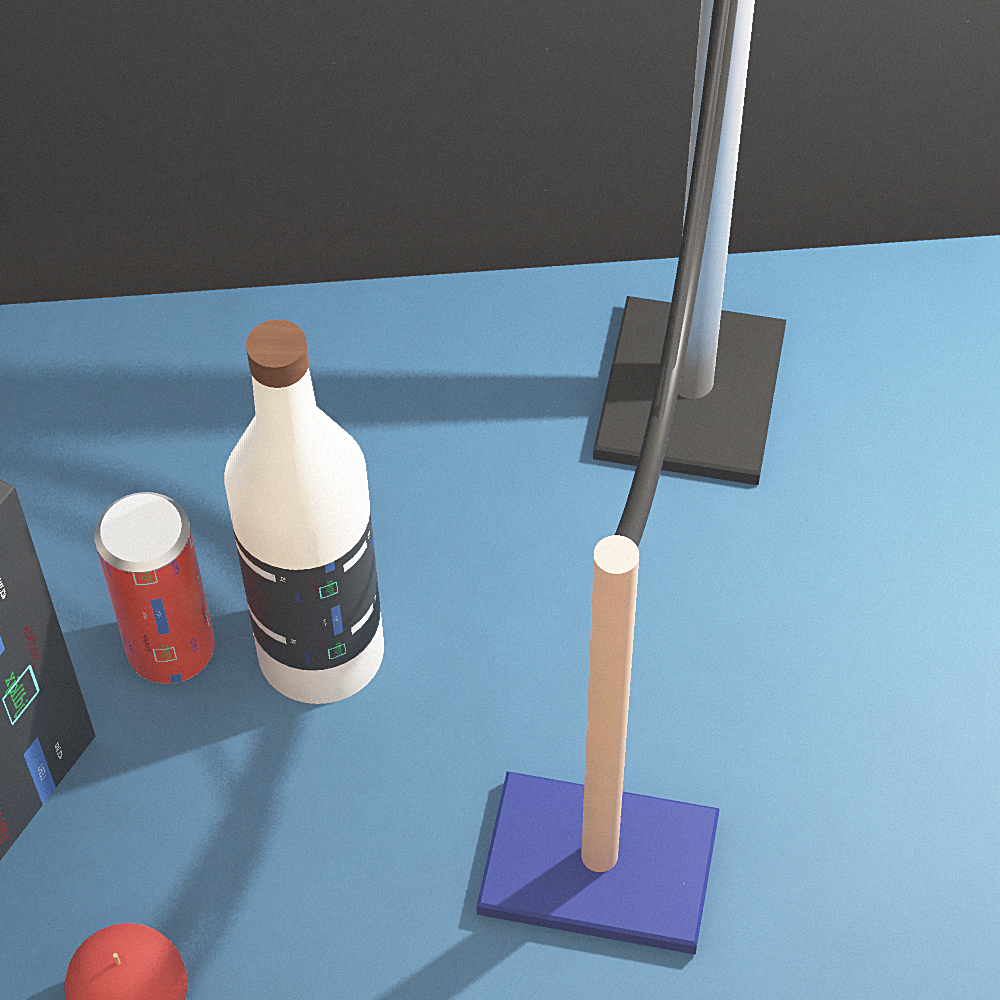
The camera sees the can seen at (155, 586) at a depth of 1.32 m.
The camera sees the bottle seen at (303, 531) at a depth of 1.25 m.
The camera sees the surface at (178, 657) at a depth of 1.39 m.
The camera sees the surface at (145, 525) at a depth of 1.32 m.
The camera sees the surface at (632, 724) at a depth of 1.40 m.
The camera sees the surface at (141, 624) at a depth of 1.35 m.
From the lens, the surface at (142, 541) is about 1.31 m away.
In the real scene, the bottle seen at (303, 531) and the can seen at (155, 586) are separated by 0.12 m, point to point.
